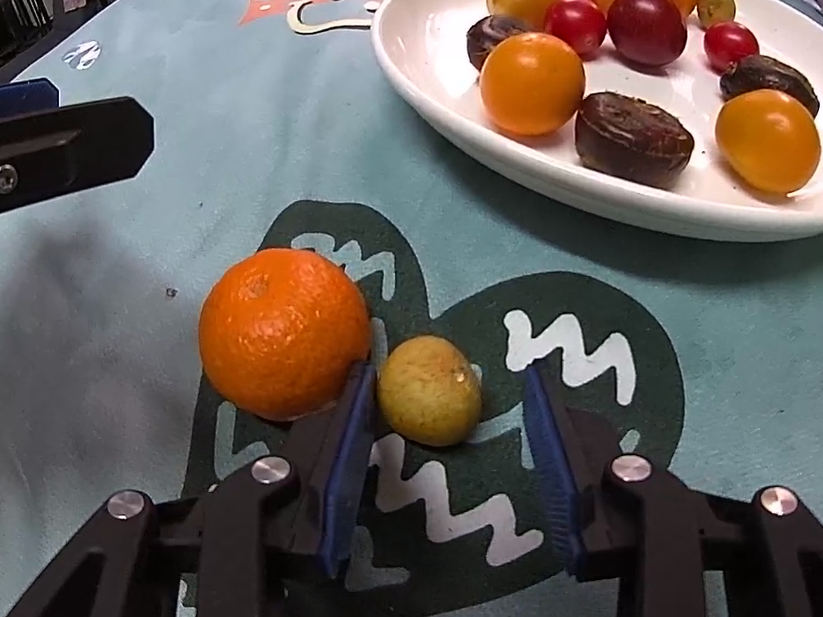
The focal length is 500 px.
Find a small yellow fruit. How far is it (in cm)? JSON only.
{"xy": [429, 391], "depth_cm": 11.2}
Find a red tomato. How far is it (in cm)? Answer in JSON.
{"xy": [729, 40], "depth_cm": 20.7}
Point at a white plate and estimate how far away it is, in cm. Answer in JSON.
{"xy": [420, 25], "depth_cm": 23.0}
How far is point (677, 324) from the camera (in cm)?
13.9
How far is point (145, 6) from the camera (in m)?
0.331
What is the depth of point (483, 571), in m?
0.101
